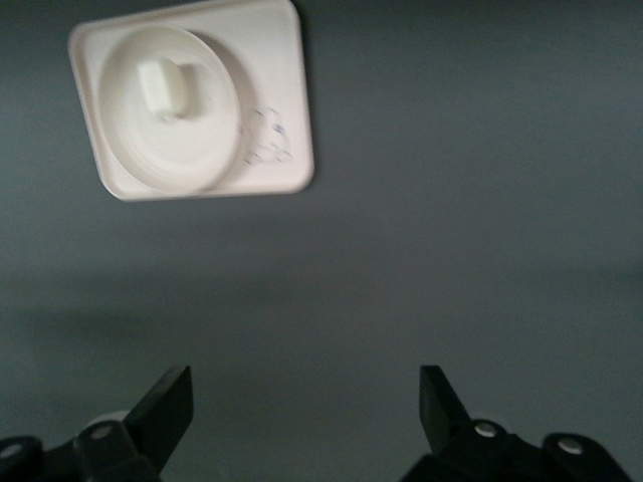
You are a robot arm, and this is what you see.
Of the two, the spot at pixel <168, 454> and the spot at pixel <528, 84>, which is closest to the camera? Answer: The spot at pixel <168, 454>.
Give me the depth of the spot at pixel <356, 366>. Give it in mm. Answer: Roughly 533 mm.
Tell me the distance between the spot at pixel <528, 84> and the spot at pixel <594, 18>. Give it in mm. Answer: Roughly 74 mm.
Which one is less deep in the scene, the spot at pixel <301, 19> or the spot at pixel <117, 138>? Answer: The spot at pixel <301, 19>.
